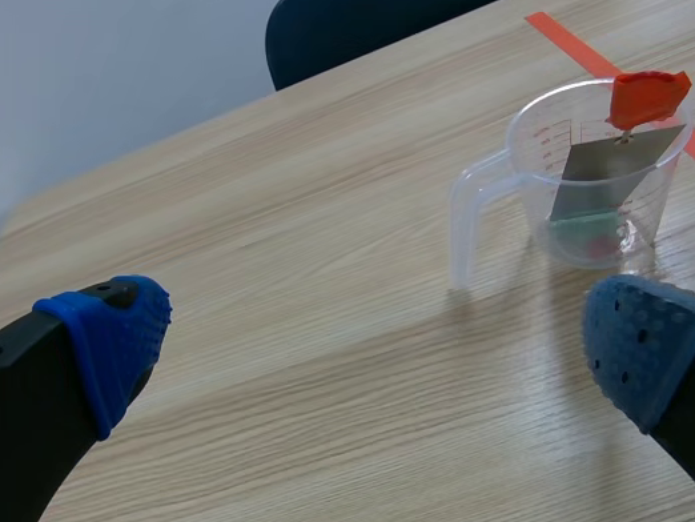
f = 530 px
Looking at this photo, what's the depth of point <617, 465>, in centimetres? 24.9 cm from the camera.
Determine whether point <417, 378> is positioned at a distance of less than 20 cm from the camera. no
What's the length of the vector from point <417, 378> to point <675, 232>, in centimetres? Estimated: 18.3 cm.
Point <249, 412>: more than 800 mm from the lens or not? no
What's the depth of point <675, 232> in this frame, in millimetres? The depth is 325 mm.
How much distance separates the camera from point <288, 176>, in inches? Close to 19.6 in.
